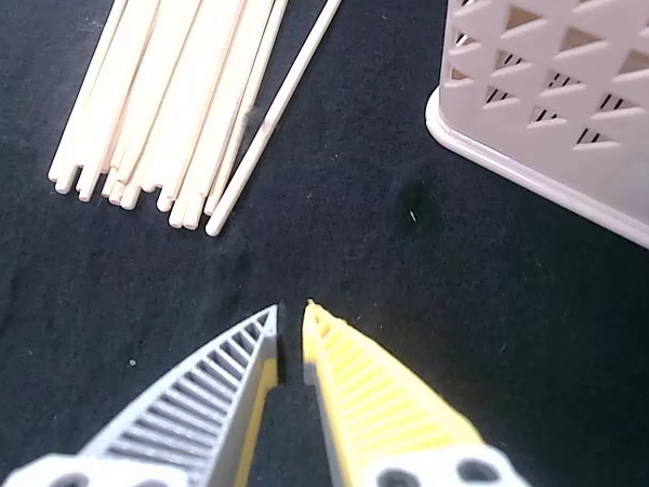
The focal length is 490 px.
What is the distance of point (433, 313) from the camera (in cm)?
16.8

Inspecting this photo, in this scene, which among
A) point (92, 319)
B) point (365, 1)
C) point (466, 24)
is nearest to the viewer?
point (466, 24)

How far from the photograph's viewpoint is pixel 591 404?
154 mm

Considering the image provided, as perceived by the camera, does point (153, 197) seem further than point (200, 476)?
Yes

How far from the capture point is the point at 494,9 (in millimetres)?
132

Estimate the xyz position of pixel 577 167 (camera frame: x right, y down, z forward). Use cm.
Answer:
(8.2, -2.5, 16.3)

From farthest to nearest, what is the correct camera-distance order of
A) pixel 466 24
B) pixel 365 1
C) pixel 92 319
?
1. pixel 365 1
2. pixel 92 319
3. pixel 466 24

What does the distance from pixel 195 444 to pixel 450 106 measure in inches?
5.67

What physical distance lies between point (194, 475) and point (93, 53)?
21.8 cm

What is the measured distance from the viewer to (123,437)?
8.2 centimetres

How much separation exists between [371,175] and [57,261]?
12.8 centimetres

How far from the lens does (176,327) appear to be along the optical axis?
176mm

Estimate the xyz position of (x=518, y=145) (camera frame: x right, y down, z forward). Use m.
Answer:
(0.067, -0.034, 0.172)

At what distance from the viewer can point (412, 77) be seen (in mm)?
204

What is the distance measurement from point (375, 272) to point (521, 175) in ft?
0.21

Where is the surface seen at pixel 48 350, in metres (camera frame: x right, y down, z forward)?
(-0.101, 0.039, 0.178)

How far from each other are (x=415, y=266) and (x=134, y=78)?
151 mm

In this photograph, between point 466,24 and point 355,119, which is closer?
point 466,24

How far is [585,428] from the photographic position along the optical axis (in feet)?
0.50

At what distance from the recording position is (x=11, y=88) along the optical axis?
0.23m

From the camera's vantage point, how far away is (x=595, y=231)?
0.17 meters

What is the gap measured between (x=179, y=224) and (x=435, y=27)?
0.448ft

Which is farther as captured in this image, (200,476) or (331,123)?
(331,123)
